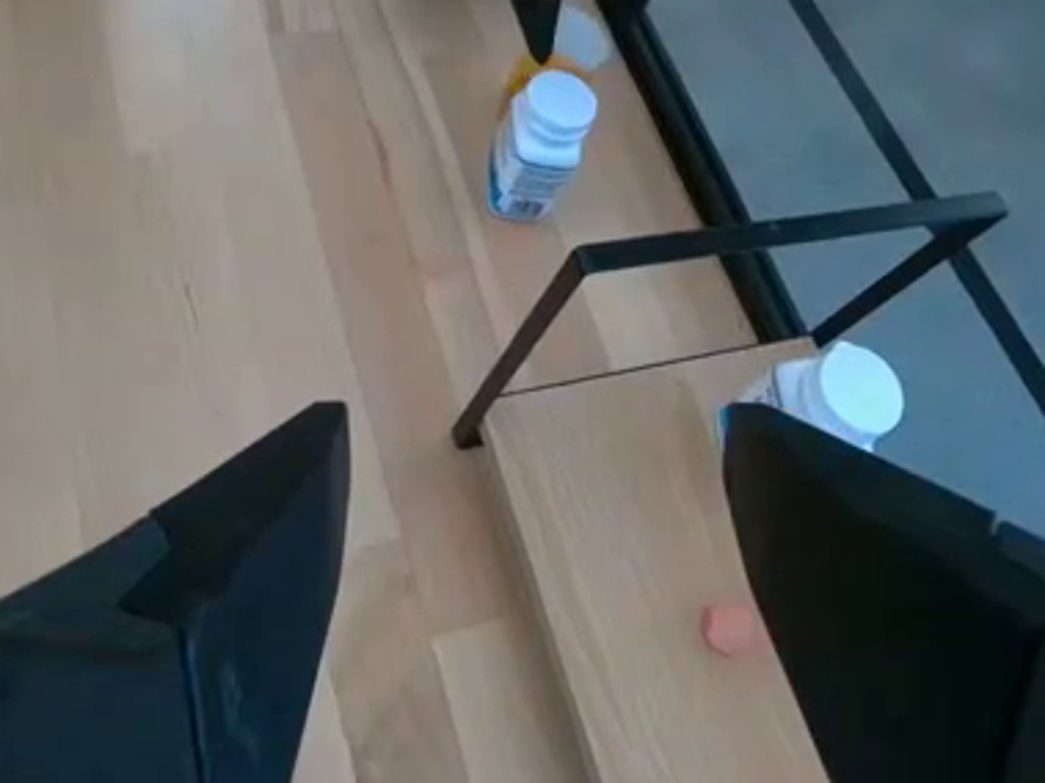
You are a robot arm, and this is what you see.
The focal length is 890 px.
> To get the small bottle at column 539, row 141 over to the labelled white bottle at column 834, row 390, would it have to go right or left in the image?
Right.
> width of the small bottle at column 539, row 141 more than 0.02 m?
Yes.
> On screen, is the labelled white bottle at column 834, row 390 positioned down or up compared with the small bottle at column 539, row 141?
Down.
